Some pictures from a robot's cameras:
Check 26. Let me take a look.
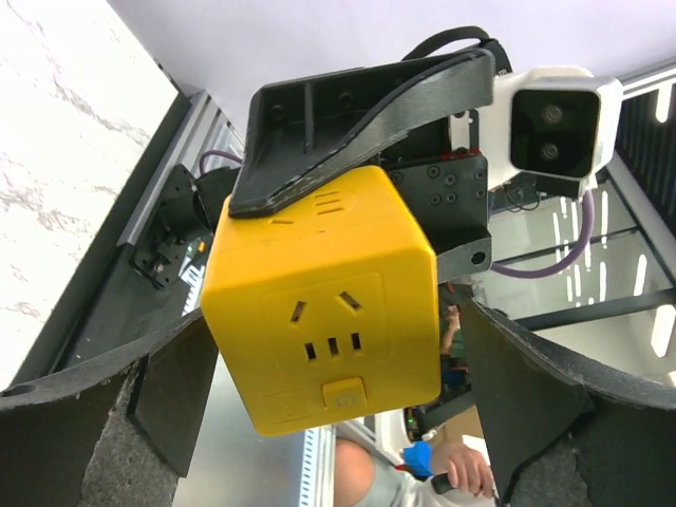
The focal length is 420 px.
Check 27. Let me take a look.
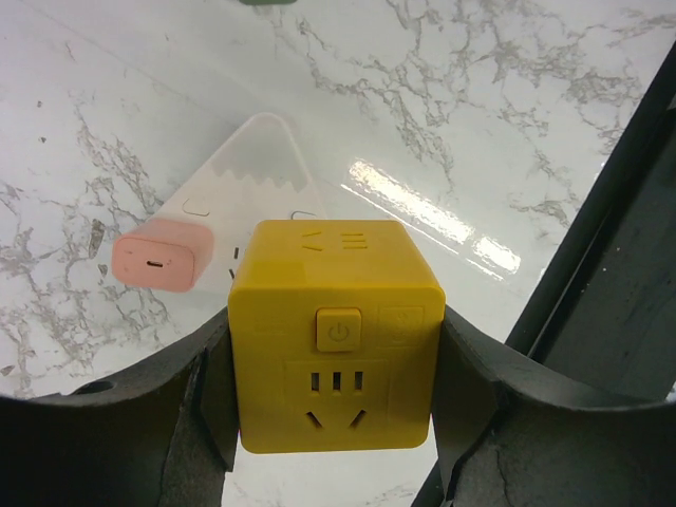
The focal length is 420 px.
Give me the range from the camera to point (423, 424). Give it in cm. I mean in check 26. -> 112.0
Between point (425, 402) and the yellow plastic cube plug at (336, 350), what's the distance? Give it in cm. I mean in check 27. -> 3.3
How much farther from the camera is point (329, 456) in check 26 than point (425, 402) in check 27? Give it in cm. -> 69.6
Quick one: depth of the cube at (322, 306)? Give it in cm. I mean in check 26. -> 10.3
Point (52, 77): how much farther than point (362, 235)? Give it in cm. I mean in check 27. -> 12.3
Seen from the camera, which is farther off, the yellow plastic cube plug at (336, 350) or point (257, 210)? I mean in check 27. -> point (257, 210)
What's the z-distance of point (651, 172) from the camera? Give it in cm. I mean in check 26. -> 354.9
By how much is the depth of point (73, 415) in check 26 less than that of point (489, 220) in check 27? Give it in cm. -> 24.7
